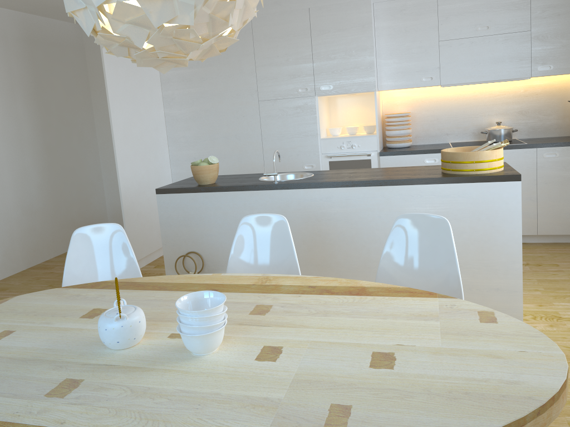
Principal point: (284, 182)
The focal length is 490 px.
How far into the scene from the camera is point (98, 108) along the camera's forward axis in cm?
632

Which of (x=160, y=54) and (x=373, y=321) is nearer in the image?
(x=160, y=54)

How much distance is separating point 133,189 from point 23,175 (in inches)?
54.0

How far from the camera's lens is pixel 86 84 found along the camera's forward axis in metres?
6.24

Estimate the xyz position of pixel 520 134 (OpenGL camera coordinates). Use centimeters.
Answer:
(239, 49, -501)

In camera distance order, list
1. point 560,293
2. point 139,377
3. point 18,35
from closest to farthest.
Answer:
point 139,377, point 560,293, point 18,35

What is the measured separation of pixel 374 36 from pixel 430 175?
224 centimetres

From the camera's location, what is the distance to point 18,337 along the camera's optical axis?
1.70 meters

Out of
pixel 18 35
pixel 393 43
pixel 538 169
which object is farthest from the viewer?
pixel 18 35

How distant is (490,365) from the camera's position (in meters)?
1.29

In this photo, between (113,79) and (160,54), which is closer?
(160,54)

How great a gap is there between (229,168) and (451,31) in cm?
261

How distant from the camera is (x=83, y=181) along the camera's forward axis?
6.11m

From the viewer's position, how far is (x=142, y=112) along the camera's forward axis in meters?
4.99

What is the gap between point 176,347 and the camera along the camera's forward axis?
1.53 metres

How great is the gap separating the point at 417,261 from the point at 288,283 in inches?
26.4

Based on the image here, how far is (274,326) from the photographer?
5.33 ft

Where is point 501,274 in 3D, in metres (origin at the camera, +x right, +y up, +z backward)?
(1.31, -0.56, -2.98)

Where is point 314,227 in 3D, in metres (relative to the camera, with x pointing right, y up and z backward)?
(0.20, -0.30, -3.25)

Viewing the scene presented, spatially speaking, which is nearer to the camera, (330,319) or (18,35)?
(330,319)

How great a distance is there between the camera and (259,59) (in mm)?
5020

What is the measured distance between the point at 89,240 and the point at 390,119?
11.0ft

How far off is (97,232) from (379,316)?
1704 millimetres
